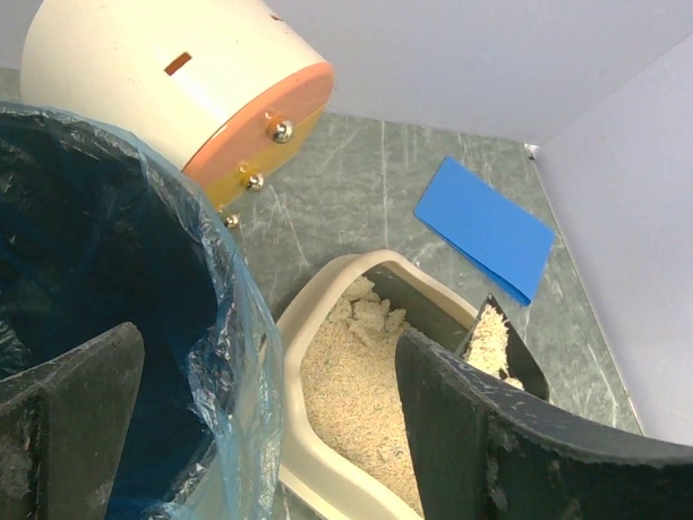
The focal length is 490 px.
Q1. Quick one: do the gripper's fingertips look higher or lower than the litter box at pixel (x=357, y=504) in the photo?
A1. higher

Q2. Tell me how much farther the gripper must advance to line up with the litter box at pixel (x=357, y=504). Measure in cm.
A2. 3.7 centimeters

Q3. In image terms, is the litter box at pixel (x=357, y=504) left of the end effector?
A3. no

